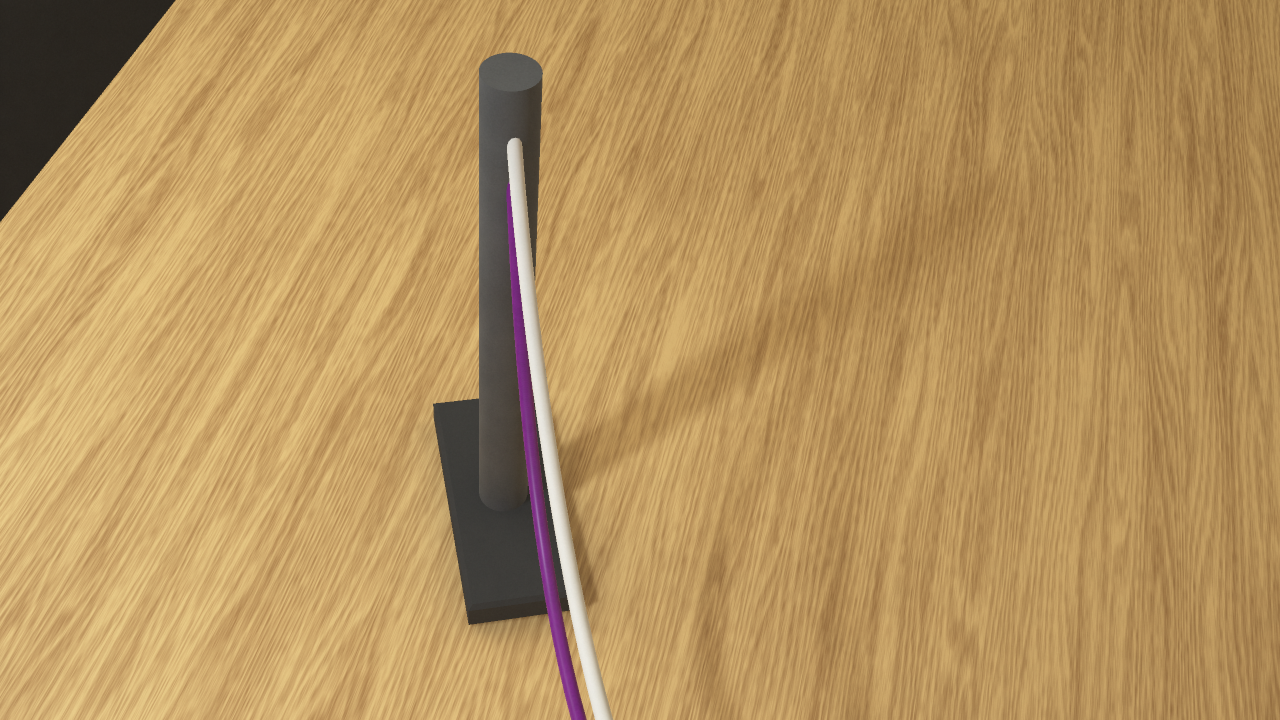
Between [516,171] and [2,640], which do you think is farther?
[2,640]

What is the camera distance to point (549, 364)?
31.56 inches

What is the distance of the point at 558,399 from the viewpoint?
30.93 inches

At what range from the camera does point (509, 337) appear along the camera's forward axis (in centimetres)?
63.1

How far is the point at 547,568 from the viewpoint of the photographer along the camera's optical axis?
0.594 m

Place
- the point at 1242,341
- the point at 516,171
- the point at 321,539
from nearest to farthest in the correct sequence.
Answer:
the point at 516,171, the point at 321,539, the point at 1242,341

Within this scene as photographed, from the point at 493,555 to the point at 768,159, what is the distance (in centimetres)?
34.2

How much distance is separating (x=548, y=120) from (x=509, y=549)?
33.0 centimetres

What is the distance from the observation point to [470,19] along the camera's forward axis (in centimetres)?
100.2

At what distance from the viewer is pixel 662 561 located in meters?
0.722

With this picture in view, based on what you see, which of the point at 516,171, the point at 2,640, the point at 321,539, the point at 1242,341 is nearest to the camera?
the point at 516,171

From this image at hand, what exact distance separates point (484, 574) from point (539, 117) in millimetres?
230

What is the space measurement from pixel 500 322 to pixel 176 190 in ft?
1.083

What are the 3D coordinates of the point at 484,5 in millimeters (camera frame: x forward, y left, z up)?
(1014, 102, 233)

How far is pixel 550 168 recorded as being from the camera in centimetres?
90.7

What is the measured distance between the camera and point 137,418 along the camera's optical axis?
756mm

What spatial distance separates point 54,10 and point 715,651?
893 mm

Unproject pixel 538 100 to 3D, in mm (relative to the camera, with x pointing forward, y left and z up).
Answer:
(550, 36, 93)

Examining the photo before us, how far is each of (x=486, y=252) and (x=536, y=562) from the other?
166mm

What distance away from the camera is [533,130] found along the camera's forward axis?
0.557m

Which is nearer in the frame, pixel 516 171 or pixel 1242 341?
pixel 516 171

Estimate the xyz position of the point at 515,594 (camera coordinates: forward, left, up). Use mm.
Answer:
(686, 55, -104)

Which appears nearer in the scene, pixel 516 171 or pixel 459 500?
pixel 516 171
